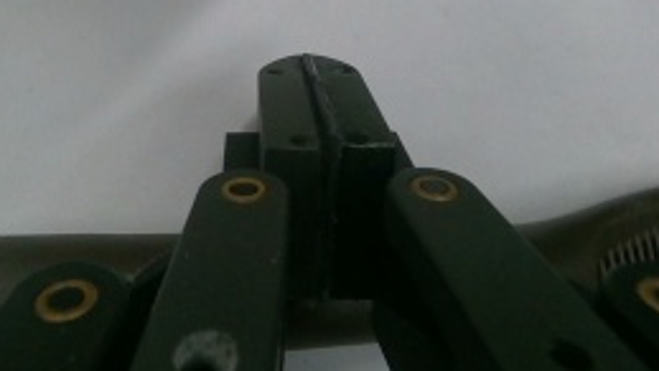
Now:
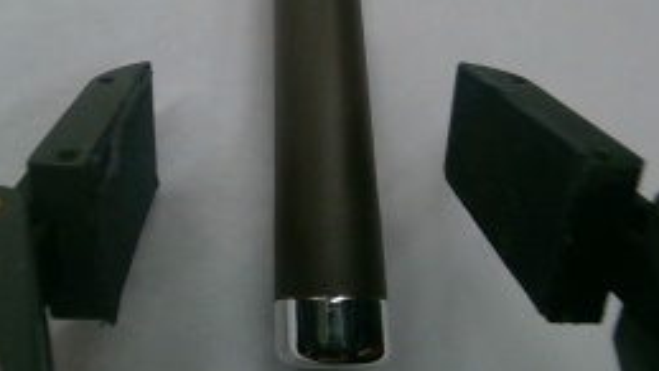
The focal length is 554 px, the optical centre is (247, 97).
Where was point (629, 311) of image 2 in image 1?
on the gripper
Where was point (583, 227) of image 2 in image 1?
on the gripper
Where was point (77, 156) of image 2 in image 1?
on the gripper
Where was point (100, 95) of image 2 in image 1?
on the gripper
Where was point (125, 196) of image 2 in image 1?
on the gripper
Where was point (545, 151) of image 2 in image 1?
on the gripper
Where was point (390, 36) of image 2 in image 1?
out of view
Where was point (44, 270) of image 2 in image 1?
on the gripper
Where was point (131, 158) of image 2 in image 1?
on the gripper
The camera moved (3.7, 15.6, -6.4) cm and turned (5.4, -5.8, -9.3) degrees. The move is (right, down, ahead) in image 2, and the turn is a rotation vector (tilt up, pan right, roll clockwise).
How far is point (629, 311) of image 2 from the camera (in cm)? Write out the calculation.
Match in image 1: it moves with the camera, so can't triangulate
Depth by eye ≈ 6.6 cm
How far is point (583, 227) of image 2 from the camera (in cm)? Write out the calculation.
Match in image 1: it moves with the camera, so can't triangulate
Depth by eye ≈ 6.9 cm
